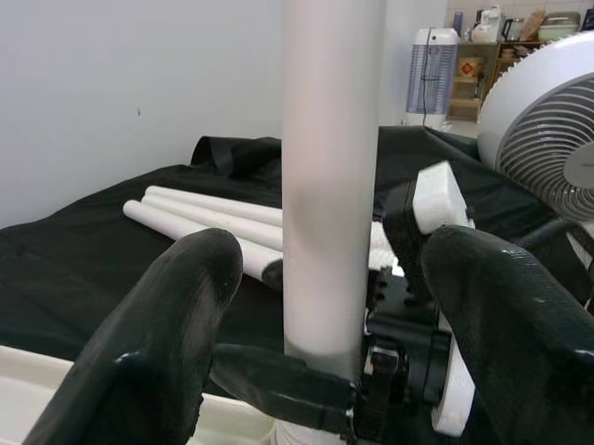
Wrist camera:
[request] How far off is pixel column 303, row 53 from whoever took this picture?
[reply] 141mm.
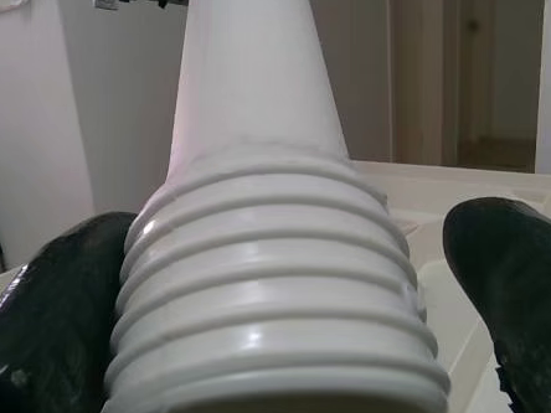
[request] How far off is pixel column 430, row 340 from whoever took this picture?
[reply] 66mm.
